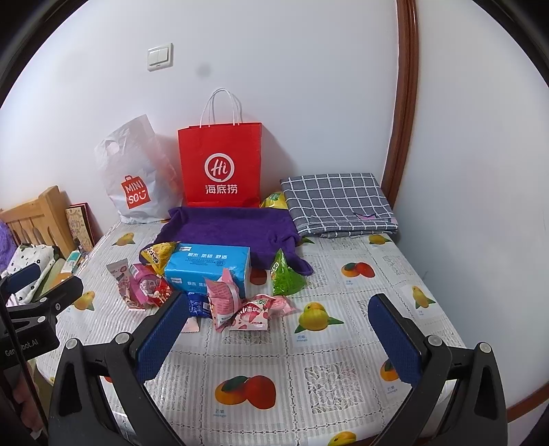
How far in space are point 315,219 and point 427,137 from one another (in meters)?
0.455

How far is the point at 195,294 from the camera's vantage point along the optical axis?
1.099 feet

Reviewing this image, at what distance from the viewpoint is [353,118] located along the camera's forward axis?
58.7 centimetres

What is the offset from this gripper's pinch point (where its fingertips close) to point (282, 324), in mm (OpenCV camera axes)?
(5, 115, 199)

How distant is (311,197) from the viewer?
62.9 centimetres

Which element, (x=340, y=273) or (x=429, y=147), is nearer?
(x=340, y=273)

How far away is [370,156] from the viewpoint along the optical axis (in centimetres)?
66.5

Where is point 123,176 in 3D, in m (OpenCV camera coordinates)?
(-0.453, -0.165, 0.477)

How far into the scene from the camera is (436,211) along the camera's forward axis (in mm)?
501

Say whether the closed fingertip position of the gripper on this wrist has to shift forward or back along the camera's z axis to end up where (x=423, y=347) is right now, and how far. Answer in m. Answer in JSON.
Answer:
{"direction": "back", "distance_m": 0.071}

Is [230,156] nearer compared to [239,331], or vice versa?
[239,331]

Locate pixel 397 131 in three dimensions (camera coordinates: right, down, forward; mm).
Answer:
(408, -351, 582)

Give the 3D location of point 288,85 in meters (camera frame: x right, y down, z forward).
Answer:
(0.027, -0.438, 0.519)

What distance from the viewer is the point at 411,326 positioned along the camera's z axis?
7.2 cm

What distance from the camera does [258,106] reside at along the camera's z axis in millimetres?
551

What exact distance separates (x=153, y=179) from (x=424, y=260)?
858 mm

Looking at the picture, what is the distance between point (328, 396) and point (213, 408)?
0.157 metres

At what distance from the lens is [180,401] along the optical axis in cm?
19.6

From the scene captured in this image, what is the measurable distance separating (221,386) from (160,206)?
20.42 inches

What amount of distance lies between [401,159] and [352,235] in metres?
0.352

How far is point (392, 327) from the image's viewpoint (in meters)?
0.078

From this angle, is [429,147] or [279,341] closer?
[279,341]

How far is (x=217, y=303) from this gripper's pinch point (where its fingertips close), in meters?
0.212

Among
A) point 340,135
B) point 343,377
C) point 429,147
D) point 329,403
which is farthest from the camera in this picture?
point 340,135

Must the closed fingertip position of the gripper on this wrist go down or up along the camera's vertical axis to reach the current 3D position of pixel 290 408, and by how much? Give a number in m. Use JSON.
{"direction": "down", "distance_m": 0.195}

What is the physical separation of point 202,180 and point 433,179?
686 millimetres

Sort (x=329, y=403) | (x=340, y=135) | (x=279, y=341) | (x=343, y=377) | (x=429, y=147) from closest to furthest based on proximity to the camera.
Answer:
(x=329, y=403), (x=343, y=377), (x=279, y=341), (x=429, y=147), (x=340, y=135)
